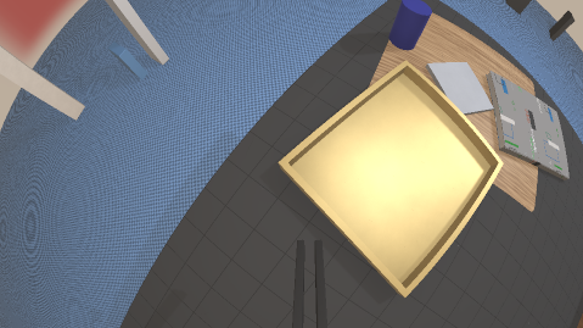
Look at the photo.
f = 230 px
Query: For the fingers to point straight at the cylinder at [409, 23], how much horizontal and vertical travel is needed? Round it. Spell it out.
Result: Five inches right, then seven inches up
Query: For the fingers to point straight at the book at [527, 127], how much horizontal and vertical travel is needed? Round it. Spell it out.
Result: Fourteen inches right, then two inches up
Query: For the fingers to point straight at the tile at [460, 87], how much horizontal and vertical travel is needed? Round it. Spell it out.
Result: Nine inches right, then three inches up
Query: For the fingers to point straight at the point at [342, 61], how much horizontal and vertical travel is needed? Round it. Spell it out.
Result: Two inches right, then four inches up
